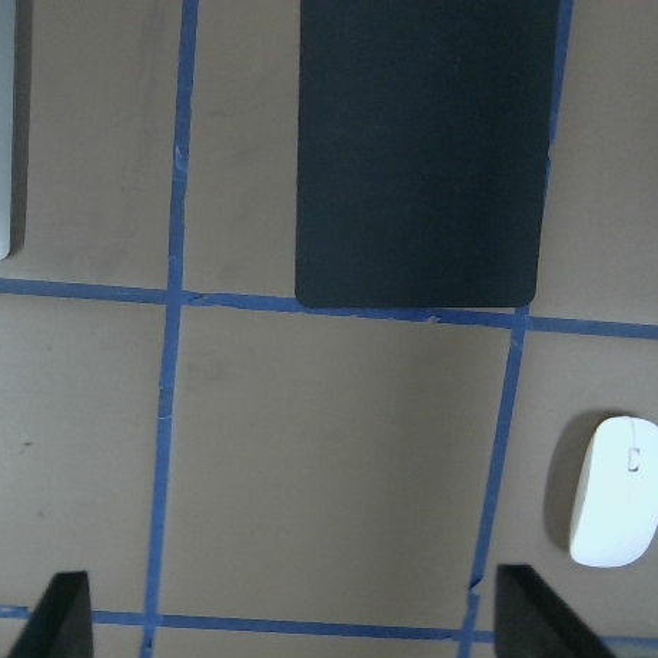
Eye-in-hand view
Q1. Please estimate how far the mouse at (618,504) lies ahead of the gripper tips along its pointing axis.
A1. 0.300 m

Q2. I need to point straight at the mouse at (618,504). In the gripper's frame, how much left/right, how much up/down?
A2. 0.254 m right, 0.089 m down

